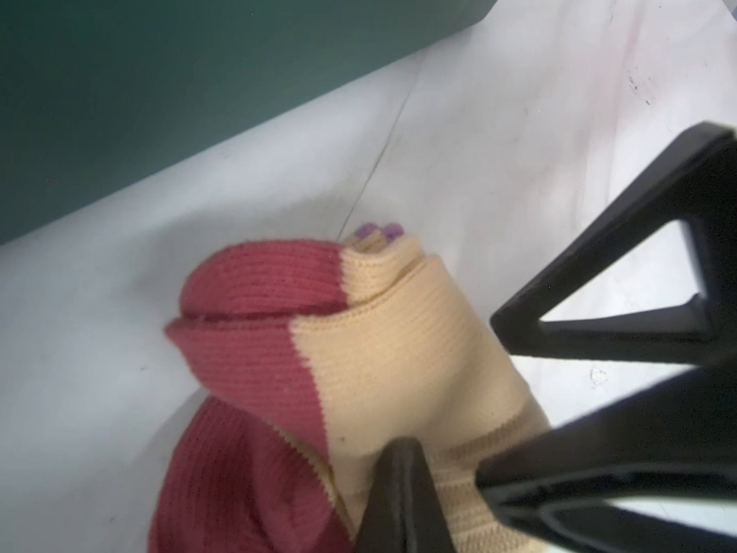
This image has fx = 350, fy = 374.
Query: Measure the point at column 293, row 139 to the point at column 56, row 281, straight line. (Unit: mm) Tell me briefly.
Result: ~79 mm
Query: Measure the point at column 76, row 354 to the point at column 430, row 528, straight line. (Unit: mm) Tell me briefly.
Result: ~95 mm
Query: Measure the point at column 125, row 257 to the point at column 728, row 315, straight line. (Unit: mm) Tell me briefly.
Result: ~172 mm
Query: Give the depth of the point at column 56, row 281 relative to the camera. (Unit: mm) Tell me briefly.
Result: Roughly 100 mm from the viewpoint.
Query: Estimate how far from the lens the point at column 125, row 257 is. (Unit: mm) Answer in a sentence.
Result: It's roughly 106 mm from the lens.
Query: Checking: how far is the point at column 293, row 139 from my camera right now in mm? Tell me briefly.
Result: Looks like 131 mm.
Query: What is the depth value of the point at column 76, row 354 in mm? Answer in a sentence.
Result: I'd say 98 mm.
Query: Need depth of the point at column 728, row 315 from the camera. (Unit: mm) Tell me briefly.
Result: Roughly 88 mm from the viewpoint.
